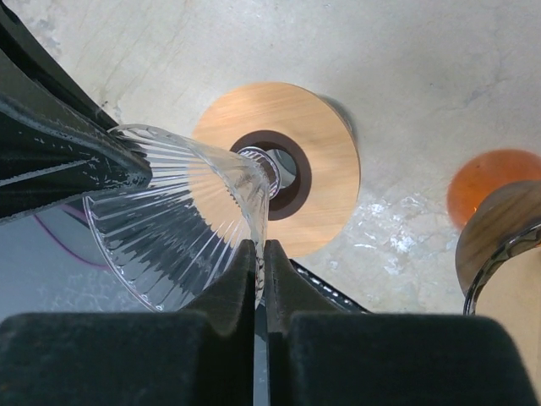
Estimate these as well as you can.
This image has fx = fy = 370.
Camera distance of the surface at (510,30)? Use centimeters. 29.7 cm
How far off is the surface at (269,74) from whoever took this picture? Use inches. 14.4 in
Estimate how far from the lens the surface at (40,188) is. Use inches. 5.4 in
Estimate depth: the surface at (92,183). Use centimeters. 14.8 cm
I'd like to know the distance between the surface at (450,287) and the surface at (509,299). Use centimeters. 23.9 cm
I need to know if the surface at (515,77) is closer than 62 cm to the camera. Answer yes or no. Yes
